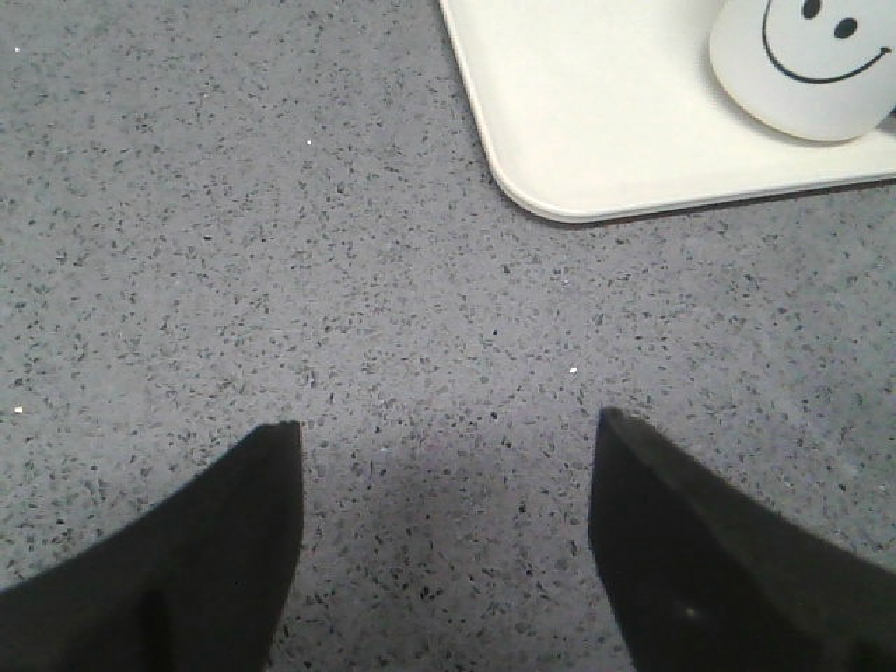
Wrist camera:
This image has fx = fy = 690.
[INFO] sideways and up-down fingertip shift to the mug at (807, 66): Right by 14.0 cm, then up by 6.5 cm
[INFO] the mug at (807, 66) depth along approach from the gripper tips: 18.3 cm
